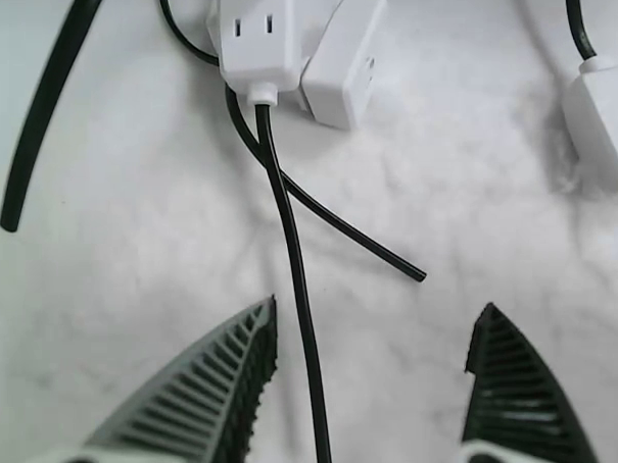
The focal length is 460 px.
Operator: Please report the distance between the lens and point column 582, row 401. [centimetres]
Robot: Approx. 16.0 centimetres.
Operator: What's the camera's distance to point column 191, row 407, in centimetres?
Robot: Approx. 8.6 centimetres.
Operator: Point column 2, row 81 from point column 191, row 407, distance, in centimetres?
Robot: Approx. 18.6 centimetres.
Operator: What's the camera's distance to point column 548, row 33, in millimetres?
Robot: Approx. 188 millimetres.
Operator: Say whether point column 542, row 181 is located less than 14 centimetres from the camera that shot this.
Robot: No.
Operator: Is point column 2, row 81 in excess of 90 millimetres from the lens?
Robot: Yes.
